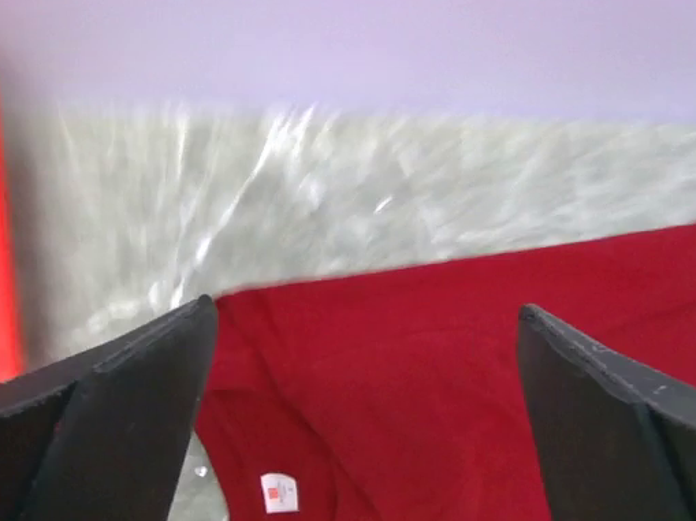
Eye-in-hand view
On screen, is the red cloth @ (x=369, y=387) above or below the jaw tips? Below
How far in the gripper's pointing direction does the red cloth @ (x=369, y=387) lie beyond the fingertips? Around 3.9 in
